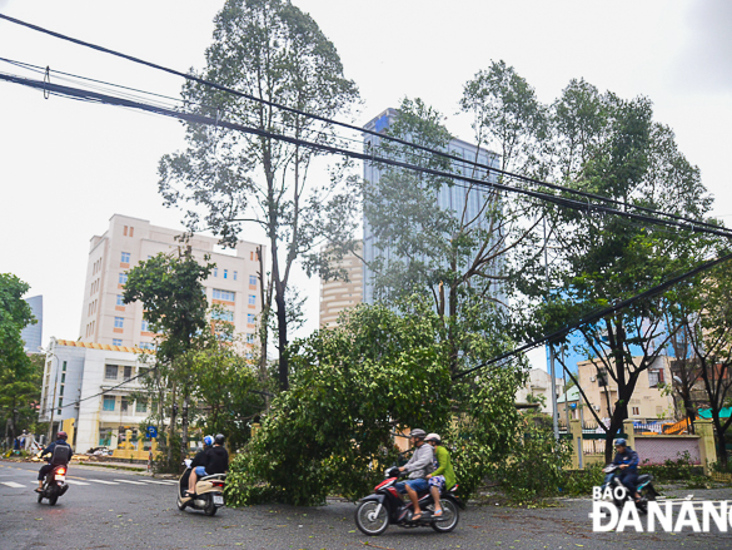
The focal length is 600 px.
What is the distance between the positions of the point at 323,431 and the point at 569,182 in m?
13.3

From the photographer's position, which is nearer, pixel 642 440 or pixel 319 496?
pixel 319 496

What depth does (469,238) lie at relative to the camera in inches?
868

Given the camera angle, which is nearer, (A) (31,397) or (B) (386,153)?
(B) (386,153)

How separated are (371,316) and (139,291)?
1588cm

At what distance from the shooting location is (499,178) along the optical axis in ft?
73.1

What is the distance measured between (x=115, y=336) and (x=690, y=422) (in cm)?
6521

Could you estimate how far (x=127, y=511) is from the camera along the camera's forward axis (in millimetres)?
12240

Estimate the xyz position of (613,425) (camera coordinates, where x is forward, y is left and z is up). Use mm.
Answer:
(23662, -9776, -5928)

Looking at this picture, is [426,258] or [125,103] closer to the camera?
[125,103]

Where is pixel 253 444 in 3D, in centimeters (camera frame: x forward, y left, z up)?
(1428, 270, -405)

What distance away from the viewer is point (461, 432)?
14.6 meters

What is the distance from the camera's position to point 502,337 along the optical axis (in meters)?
18.2

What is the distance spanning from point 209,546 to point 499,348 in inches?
427

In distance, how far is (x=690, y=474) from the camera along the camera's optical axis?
23.3 m

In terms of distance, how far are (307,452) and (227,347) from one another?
14.5 metres

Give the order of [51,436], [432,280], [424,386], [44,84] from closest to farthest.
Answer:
[44,84] → [424,386] → [432,280] → [51,436]

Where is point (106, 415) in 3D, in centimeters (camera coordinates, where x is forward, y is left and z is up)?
(5973, 2607, -1411)

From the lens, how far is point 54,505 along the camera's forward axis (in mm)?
12999

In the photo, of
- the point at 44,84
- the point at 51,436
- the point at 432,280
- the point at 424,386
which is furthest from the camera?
the point at 51,436

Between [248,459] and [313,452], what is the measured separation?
5.43 ft

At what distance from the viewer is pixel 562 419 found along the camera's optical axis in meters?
54.9

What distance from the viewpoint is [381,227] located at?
2379 centimetres
